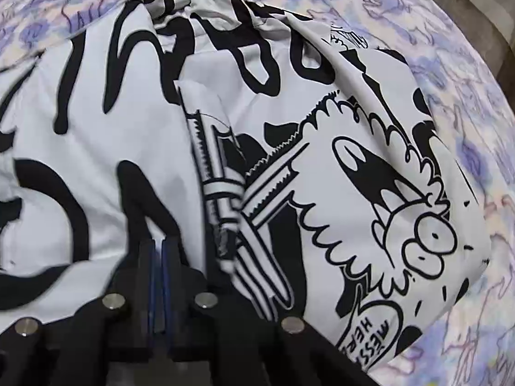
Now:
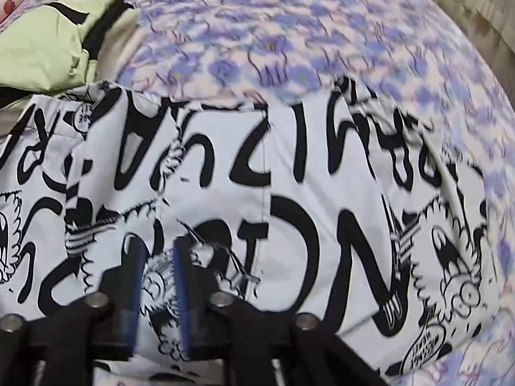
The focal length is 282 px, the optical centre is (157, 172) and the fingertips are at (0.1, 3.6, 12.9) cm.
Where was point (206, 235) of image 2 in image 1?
out of view
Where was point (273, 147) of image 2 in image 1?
[33, 96]
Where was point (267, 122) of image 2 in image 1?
[35, 69]
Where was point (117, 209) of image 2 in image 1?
out of view
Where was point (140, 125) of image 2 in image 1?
out of view
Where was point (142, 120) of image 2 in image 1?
out of view
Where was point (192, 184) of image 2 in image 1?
out of view
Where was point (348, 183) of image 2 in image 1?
[129, 119]
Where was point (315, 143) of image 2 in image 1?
[91, 75]
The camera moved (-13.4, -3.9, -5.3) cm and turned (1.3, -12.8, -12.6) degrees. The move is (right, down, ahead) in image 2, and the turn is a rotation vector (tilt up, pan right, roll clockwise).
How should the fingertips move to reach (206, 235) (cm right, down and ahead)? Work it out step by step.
Same point in image 1: out of view, so can't triangulate
Estimated depth ≈ 22.2 cm
Right of the camera ≈ 4.0 cm
Down from the camera ≈ 5.1 cm
Offset = (right, down, depth) - fingertips = (4.0, 5.1, 22.2) - (0.1, 3.6, 12.9) = (3.9, 1.5, 9.3) cm
Would closing now pinch that exact spot? no
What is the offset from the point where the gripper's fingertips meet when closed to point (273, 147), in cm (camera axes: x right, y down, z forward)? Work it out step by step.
Same point in image 1: (33, 96)
Lens distortion: too large to triangulate
Estimated depth ≈ 23.5 cm
Right of the camera ≈ 10.4 cm
Down from the camera ≈ -2.2 cm
Offset = (right, down, depth) - fingertips = (10.4, -2.2, 23.5) - (0.1, 3.6, 12.9) = (10.3, -5.8, 10.6) cm
Would closing now pinch that exact spot? no
